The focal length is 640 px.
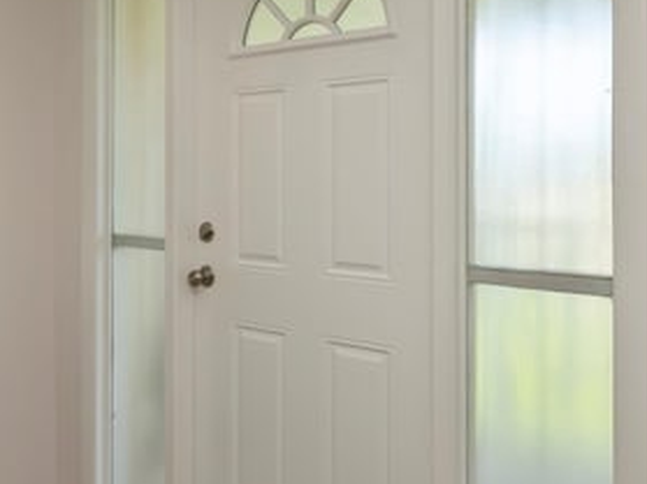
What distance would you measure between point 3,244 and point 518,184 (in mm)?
1917

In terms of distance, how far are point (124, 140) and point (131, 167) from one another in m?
0.11

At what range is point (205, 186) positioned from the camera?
2172 mm

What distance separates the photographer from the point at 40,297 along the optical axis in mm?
2628

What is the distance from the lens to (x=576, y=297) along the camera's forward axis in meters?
1.47

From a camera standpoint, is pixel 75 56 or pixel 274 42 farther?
pixel 75 56

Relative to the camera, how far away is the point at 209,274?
7.15 ft

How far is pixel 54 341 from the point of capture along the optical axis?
2.68 metres

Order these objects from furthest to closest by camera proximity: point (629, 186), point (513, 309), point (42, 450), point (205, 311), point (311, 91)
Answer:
point (42, 450) → point (205, 311) → point (311, 91) → point (513, 309) → point (629, 186)

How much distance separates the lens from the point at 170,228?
217 centimetres

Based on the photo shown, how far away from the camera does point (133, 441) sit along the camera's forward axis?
252 centimetres

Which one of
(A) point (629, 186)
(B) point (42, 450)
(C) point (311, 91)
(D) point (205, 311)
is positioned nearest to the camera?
(A) point (629, 186)

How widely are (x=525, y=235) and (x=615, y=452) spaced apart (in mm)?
506

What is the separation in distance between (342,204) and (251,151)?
38 centimetres

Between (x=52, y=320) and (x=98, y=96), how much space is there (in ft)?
2.97

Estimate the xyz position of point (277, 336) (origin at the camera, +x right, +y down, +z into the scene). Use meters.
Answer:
(-0.13, 0.28, 2.05)

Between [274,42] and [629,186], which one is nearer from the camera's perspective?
[629,186]

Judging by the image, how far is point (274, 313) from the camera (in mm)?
2043

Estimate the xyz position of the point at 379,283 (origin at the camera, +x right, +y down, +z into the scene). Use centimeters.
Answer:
(16, 11, 180)

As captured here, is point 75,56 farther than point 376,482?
Yes

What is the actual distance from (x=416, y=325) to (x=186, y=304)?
2.79ft

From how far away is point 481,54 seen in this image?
5.09ft

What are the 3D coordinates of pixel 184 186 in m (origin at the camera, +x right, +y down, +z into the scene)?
(-0.45, -0.19, 2.16)
